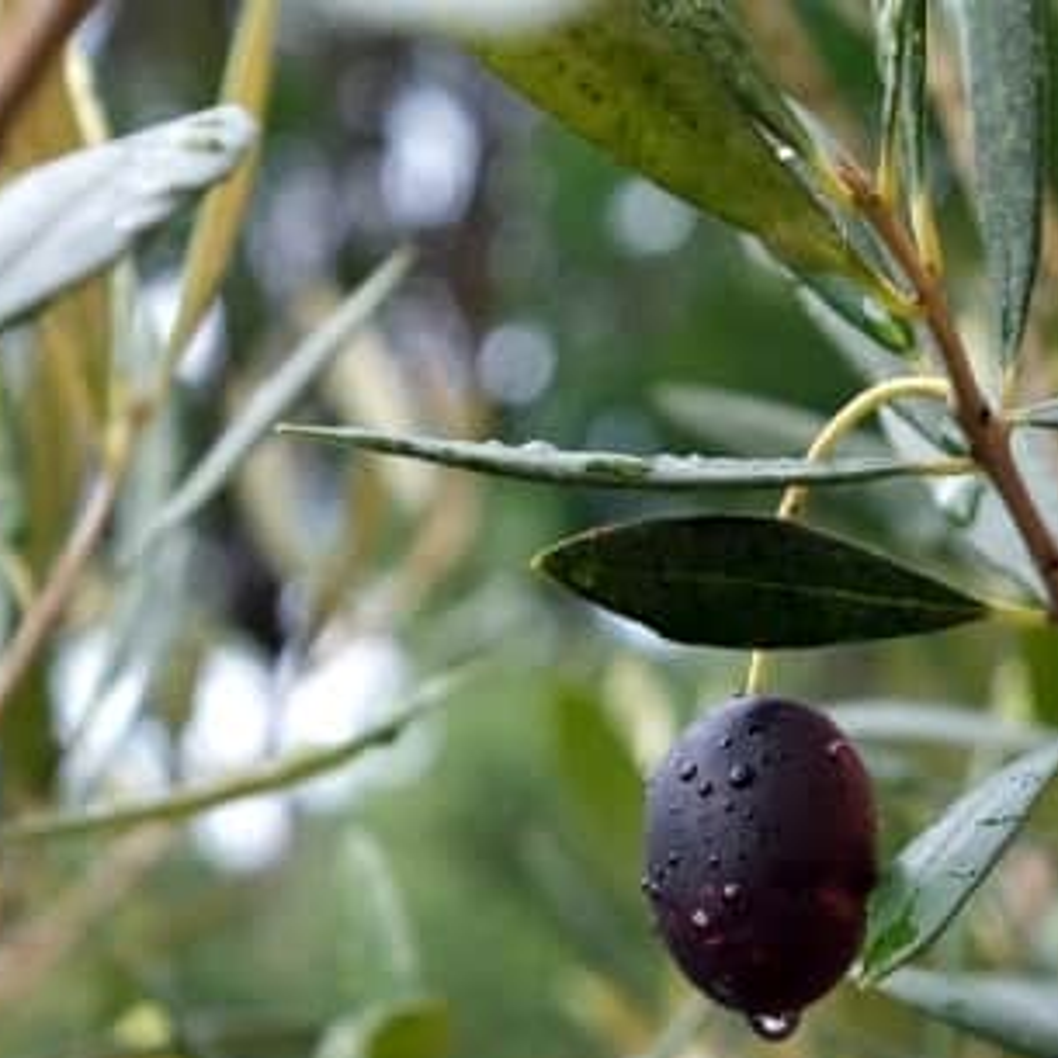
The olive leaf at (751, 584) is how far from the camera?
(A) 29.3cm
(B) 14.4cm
A
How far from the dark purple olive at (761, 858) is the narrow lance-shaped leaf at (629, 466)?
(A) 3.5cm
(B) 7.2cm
A
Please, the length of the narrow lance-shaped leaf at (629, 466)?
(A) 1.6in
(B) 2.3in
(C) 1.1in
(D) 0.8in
A
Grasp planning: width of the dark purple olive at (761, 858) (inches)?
0.6in
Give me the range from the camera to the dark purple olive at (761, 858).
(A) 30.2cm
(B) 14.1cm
A
